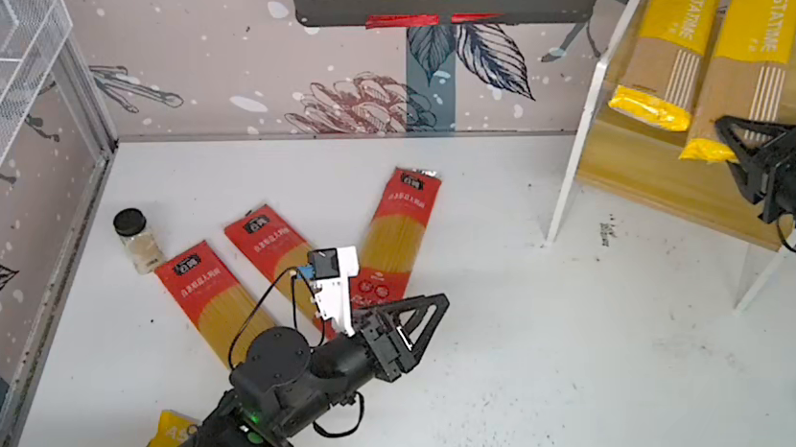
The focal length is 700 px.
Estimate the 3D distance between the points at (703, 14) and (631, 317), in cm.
42.4
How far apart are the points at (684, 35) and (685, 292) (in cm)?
40.3
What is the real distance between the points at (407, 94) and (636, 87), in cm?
51.1
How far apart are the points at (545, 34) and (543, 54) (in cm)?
4.0
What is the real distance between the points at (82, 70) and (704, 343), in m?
1.062
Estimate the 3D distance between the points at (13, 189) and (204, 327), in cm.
34.5
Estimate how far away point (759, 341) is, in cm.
97.9
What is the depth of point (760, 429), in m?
0.893
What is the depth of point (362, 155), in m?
1.258
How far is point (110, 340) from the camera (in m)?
0.998
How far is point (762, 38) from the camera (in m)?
0.806
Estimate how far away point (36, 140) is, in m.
1.082
